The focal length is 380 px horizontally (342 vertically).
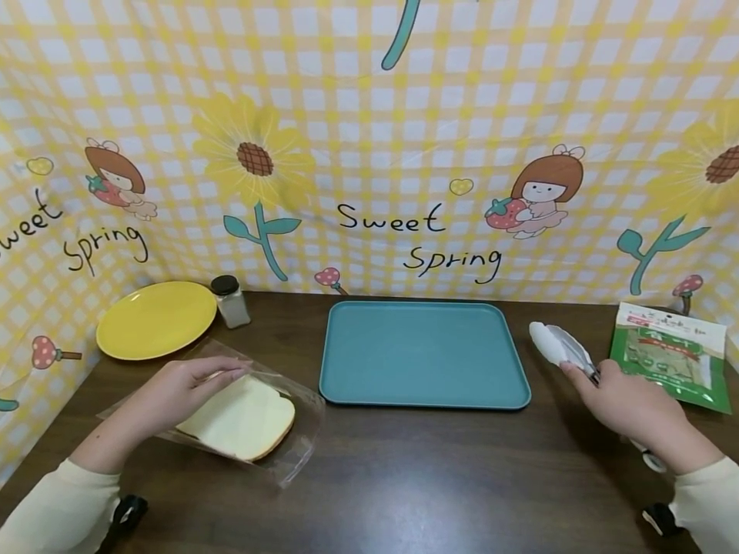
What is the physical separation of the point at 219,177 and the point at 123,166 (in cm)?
13.2

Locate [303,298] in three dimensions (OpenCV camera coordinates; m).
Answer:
(-0.132, 0.047, 0.741)

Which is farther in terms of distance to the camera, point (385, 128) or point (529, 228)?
point (529, 228)

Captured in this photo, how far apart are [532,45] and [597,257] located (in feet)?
1.25

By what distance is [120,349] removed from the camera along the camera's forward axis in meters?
0.58

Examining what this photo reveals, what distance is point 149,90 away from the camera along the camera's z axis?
0.47m

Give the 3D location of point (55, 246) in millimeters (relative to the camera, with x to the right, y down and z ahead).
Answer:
(-485, -53, 554)

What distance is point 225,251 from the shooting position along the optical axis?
0.65 m

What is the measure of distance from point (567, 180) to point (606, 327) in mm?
310

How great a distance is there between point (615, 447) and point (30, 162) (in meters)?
0.92

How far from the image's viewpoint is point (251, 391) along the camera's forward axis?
1.691ft

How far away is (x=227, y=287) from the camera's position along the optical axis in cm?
60.9

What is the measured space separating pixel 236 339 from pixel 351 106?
454mm

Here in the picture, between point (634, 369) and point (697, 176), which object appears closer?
point (697, 176)

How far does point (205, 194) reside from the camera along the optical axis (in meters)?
0.57

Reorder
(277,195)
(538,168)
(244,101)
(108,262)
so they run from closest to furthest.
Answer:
(244,101) → (538,168) → (277,195) → (108,262)

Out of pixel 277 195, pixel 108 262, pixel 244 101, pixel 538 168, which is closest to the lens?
pixel 244 101

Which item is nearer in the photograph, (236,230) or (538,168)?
(538,168)

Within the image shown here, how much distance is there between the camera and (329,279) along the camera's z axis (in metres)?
0.71

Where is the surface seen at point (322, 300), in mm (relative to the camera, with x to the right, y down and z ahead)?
(-94, 52, 730)

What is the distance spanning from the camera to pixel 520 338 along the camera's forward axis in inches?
24.90

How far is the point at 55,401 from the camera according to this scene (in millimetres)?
519

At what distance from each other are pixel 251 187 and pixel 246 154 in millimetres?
63
